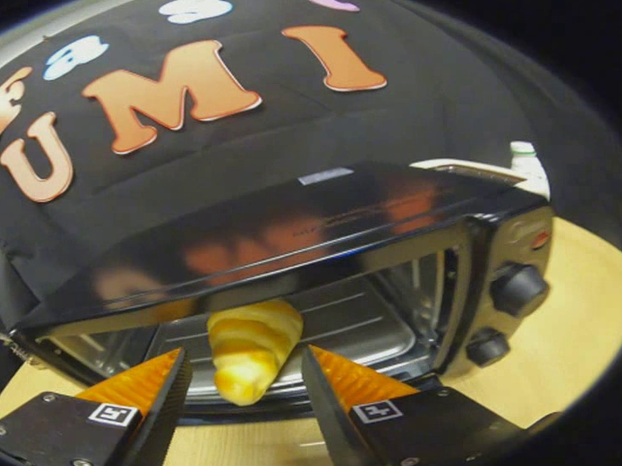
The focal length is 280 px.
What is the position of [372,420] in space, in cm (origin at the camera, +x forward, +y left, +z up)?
(6.4, -2.3, -6.2)

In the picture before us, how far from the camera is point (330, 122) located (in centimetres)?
63.9

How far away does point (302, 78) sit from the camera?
1.902 ft

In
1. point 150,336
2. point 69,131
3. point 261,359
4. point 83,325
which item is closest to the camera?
point 83,325

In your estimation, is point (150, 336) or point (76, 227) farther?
point (76, 227)

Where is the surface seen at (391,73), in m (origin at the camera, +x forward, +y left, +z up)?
(0.602, -0.243, 0.483)

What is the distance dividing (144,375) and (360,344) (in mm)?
162

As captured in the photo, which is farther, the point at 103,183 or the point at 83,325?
the point at 103,183

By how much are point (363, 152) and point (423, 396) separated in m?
0.685

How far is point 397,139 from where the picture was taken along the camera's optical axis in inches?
26.90

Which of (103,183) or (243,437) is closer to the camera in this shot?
(243,437)

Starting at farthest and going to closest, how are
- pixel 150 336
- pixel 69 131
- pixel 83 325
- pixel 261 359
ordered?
1. pixel 69 131
2. pixel 150 336
3. pixel 261 359
4. pixel 83 325

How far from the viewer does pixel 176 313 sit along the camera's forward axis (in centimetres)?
12.1

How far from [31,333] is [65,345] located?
3.6cm

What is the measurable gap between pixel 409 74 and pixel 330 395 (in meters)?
0.820

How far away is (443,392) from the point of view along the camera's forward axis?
76 millimetres

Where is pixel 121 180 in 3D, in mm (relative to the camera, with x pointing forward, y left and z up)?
(605, 492, 177)

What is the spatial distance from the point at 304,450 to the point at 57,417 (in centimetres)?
21.0

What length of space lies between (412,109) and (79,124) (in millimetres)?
896

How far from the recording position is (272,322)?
0.205 metres

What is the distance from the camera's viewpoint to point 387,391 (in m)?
0.089

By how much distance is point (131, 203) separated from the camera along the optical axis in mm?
642

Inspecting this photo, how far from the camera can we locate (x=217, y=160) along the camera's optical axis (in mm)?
636
